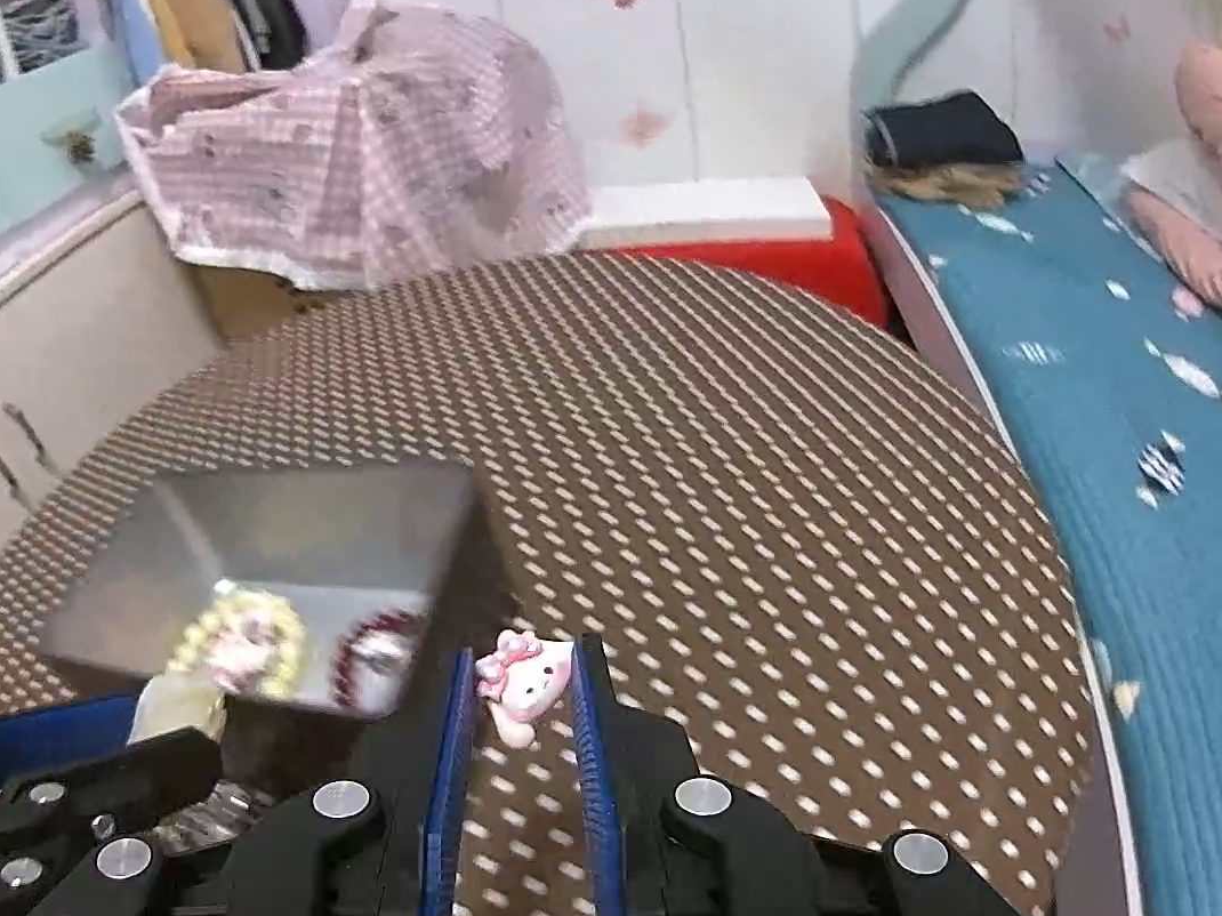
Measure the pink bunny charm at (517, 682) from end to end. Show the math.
Physical size ≈ 1.9 cm
Edges: (492, 719), (548, 638)
Size in pixels = √((548 − 492)² + (719 − 638)²) = 98 px
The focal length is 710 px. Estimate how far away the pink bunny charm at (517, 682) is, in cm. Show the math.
Distance = focal length × physical size / size in pixels = 710 × 1.9 / 98 = 13.8 cm
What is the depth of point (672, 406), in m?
0.341
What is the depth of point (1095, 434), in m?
0.626
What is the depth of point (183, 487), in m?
0.265
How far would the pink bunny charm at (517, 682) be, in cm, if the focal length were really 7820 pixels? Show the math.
Distance = focal length × physical size / size in pixels = 7820 × 1.9 / 98 = 151.6 cm
